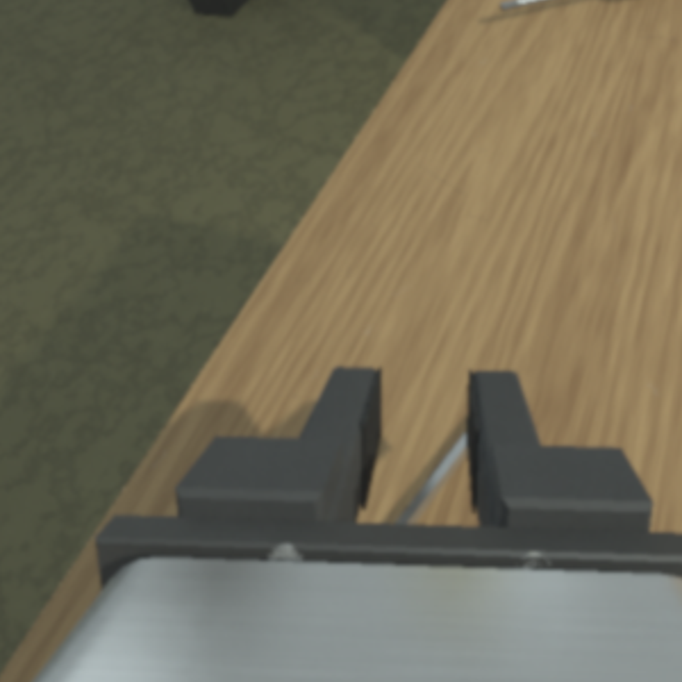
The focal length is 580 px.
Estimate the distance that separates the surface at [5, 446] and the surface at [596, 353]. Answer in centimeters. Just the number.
154.9
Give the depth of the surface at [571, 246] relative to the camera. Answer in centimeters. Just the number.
21.3
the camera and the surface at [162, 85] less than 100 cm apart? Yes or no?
No
